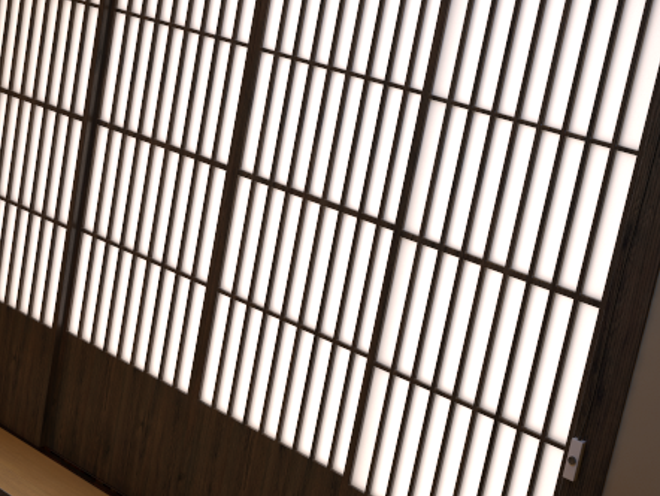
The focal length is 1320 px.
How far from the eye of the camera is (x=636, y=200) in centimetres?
315

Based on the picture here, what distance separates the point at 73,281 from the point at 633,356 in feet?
6.96

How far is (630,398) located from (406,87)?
1.03m

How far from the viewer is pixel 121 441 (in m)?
4.45

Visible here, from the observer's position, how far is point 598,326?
3260mm

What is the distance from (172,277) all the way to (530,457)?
7.17 feet

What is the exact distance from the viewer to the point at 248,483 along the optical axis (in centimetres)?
408

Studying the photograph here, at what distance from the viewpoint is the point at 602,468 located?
3.25 metres

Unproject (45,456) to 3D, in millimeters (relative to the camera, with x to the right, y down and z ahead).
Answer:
(-1001, 733, 4621)

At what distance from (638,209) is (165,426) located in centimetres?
184

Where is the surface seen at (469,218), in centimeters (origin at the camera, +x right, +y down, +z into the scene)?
(36, -8, 347)

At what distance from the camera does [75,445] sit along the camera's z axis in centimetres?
461

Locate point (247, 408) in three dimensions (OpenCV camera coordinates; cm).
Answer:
(-26, 49, 407)

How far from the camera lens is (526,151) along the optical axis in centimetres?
525

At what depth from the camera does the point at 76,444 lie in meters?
4.60

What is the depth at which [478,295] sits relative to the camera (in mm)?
3474
